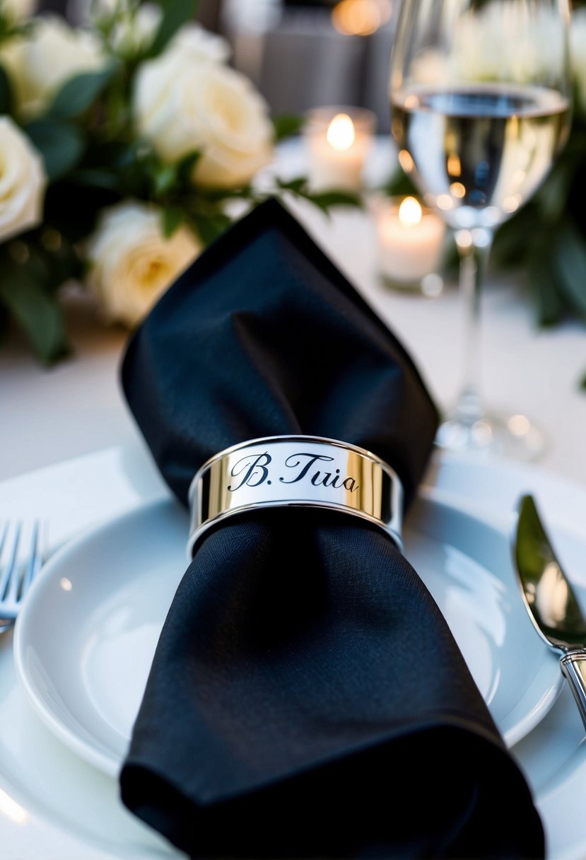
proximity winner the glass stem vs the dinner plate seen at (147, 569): the dinner plate
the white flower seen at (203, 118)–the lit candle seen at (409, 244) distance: 6.5 inches
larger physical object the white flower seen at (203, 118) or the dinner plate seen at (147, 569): the dinner plate
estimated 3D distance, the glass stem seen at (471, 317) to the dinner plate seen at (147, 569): 8.5 inches
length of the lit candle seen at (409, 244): 2.2 inches
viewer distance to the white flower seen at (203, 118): 25.9 inches
